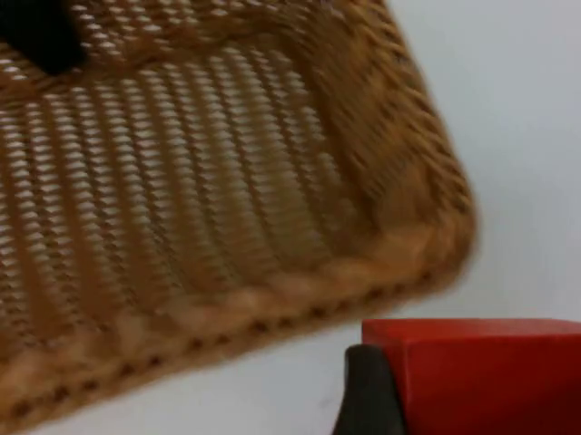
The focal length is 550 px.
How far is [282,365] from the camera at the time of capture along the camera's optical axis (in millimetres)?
405

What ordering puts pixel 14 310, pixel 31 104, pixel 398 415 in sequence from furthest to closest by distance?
pixel 31 104 > pixel 14 310 > pixel 398 415

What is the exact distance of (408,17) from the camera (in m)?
0.495

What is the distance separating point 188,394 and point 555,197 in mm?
330

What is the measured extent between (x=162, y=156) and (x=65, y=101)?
0.085 meters

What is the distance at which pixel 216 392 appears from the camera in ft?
1.299

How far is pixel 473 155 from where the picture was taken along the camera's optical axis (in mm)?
463

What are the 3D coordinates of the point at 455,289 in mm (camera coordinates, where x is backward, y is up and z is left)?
(-431, -44, -129)

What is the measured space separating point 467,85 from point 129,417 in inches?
14.97

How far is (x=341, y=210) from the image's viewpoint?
0.415m

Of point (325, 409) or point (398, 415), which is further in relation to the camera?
point (325, 409)

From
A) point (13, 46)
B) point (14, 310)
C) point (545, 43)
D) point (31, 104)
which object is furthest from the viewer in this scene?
point (545, 43)

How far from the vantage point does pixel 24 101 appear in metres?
0.421

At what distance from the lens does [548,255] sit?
1.458 ft

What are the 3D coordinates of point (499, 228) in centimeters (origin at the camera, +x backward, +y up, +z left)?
(-44.7, 0.3, -16.9)

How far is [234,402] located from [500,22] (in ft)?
1.314

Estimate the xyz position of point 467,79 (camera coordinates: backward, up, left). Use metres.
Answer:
(-0.483, 0.134, -0.154)

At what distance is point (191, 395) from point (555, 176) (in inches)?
13.39

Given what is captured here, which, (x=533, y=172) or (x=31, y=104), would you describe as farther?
(x=533, y=172)

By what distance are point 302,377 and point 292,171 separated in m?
0.154

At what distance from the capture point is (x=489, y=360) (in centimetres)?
9.5

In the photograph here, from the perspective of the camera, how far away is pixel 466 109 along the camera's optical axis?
47.5 cm

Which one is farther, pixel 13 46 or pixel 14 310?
pixel 14 310
